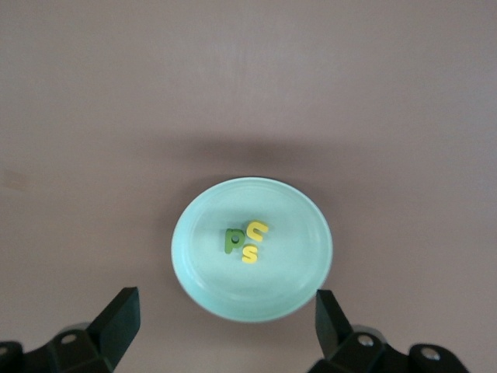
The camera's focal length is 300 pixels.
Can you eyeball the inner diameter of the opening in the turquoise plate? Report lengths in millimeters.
About 188 millimetres
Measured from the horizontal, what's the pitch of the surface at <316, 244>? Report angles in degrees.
About 35°
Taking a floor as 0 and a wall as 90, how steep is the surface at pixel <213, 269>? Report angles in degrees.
About 9°
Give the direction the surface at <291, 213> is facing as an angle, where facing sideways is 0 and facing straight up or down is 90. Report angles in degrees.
About 78°
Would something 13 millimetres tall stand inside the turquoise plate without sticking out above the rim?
Yes
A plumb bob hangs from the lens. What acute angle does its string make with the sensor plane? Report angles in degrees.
About 75°
